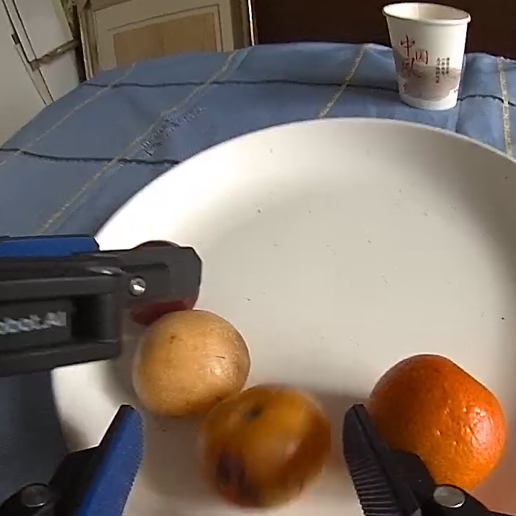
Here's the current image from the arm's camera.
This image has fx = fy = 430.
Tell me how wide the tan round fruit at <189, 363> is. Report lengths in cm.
4.7
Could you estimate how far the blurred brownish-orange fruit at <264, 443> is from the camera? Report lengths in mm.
121
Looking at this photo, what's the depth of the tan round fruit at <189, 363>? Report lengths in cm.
15.6
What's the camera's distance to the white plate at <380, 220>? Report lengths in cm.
22.8
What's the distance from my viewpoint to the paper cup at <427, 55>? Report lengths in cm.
27.2
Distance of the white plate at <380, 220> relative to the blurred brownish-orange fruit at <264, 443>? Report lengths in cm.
15.5
